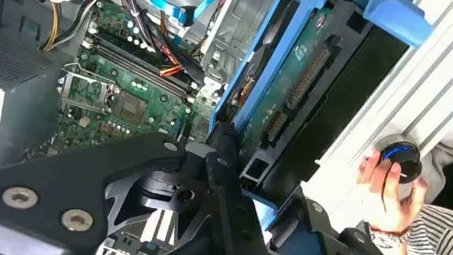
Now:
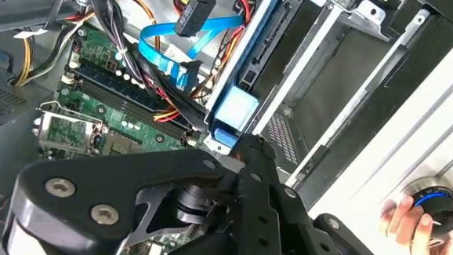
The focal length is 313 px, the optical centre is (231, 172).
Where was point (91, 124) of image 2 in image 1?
[105, 84]
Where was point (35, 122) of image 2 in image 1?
[59, 80]
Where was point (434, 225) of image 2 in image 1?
[401, 176]
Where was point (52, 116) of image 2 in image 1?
[74, 76]
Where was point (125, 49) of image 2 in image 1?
[137, 13]
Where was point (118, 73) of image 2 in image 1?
[130, 39]
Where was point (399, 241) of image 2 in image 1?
[372, 190]
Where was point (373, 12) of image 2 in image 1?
out of view
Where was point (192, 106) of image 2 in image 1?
[192, 62]
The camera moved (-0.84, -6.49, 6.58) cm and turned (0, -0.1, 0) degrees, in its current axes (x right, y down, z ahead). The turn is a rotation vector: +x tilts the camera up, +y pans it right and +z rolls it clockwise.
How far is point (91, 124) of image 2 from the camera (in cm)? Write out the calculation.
Match in image 1: (105, 84)
Lens distortion: small
With the camera's turn undone = (105, 84) rotated by (0, 0.1, 0) degrees = (106, 84)
Parallax in y = 84 − 124 = -40 px
Pixels from centre = 84 − 172 = -88 px
Depth = (focal length × move down − pixels from centre × move ahead) ÷ parallax = (313 × (-6.49) − (-88) × 6.58) ÷ (-40) = (-2031.37 − (-579.04)) ÷ (-40) = -1452.33 ÷ (-40) = 36.3 cm
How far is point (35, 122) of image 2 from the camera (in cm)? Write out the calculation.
Match in image 1: (59, 80)
Lens distortion: small
With the camera's turn undone = (59, 80) rotated by (0, 0.1, 0) degrees = (60, 80)
Parallax in y = 80 − 122 = -42 px
Pixels from centre = 80 − 172 = -92 px
Depth = (focal length × move down − pixels from centre × move ahead) ÷ parallax = (313 × (-6.49) − (-92) × 6.58) ÷ (-42) = (-2031.37 − (-605.36)) ÷ (-42) = -1426.01 ÷ (-42) = 34.0 cm
